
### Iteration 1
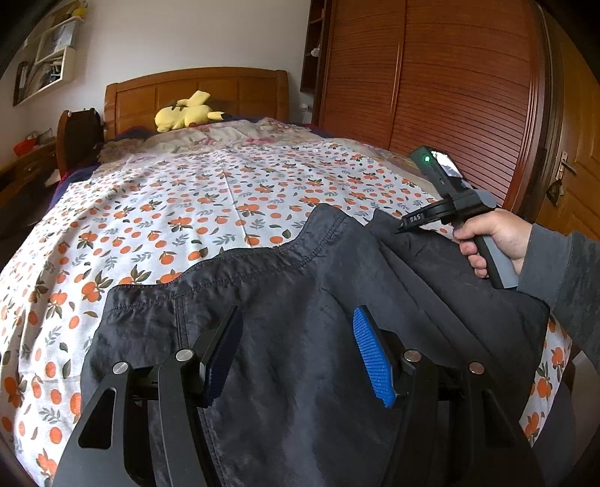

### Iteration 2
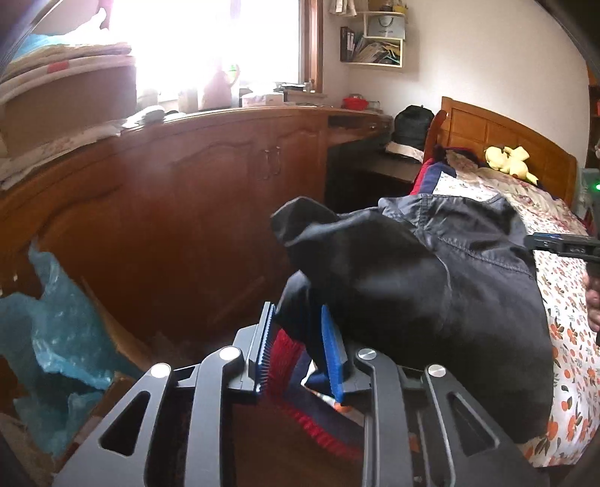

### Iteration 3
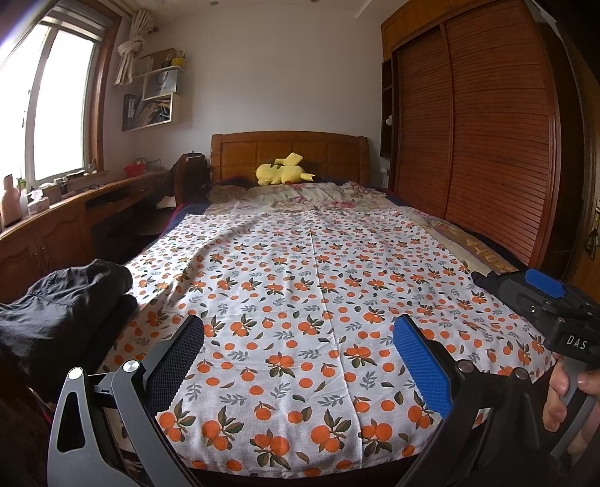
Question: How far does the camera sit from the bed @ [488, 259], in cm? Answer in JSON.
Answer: {"value_cm": 66.5}

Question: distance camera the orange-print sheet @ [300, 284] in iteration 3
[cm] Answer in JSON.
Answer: {"value_cm": 60.8}

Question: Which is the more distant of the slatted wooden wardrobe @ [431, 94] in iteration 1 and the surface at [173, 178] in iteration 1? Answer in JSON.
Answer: {"value": "slatted wooden wardrobe @ [431, 94] in iteration 1"}

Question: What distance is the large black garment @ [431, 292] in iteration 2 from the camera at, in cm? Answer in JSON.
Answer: {"value_cm": 10.3}

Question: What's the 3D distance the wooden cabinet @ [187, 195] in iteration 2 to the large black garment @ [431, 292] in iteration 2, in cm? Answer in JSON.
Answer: {"value_cm": 54.7}

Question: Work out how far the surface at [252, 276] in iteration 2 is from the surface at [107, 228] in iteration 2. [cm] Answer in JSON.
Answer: {"value_cm": 55.3}

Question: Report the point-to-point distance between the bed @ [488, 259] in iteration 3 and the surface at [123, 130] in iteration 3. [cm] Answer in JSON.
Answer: {"value_cm": 280.3}

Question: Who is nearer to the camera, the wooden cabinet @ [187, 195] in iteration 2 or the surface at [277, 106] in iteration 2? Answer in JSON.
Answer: {"value": "wooden cabinet @ [187, 195] in iteration 2"}

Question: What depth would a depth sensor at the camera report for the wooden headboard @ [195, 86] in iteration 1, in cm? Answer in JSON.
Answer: {"value_cm": 126.0}

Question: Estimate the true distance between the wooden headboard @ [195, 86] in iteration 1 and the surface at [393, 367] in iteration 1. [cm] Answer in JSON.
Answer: {"value_cm": 191.2}

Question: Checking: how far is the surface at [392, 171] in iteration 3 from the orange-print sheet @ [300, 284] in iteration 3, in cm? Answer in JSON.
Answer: {"value_cm": 162.0}

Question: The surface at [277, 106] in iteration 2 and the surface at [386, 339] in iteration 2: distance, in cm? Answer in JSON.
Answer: {"value_cm": 86.2}

